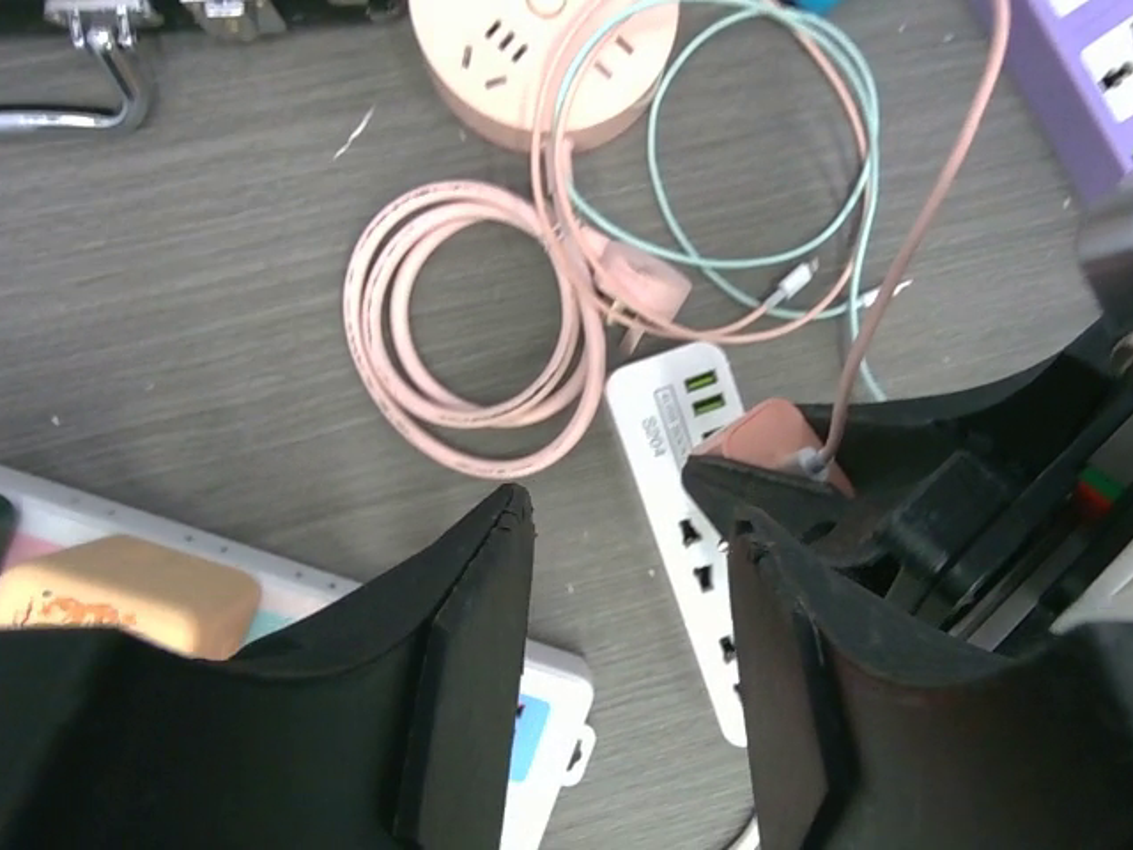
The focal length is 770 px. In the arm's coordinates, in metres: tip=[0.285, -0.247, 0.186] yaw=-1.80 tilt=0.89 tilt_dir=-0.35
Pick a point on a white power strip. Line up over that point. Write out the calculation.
White power strip: pixel (675, 397)
Spot straight below the gripper: (576, 475)
Gap right in the picture ~ 0.035 m
Gap up in the picture ~ 0.031 m
Picture right, in the arm's axes = (cos(yaw), sin(yaw)) = (cos(-1.80), sin(-1.80)) = (-0.227, -0.974)
Picture up, in the arm's axes = (-sin(yaw), cos(yaw)) = (0.974, -0.227)
Move = gap right * picture right + gap up * picture up = 0.035 * (-0.227, -0.974) + 0.031 * (0.974, -0.227) = (0.022, -0.041) m
Goal = tip + move = (0.285, -0.247) + (0.022, -0.041) = (0.307, -0.288) m
Distance to move = sqrt(0.022**2 + (-0.041)**2) = 0.047 m
Already lined up (within 0.02 m)? 0.047 >= 0.02, so no
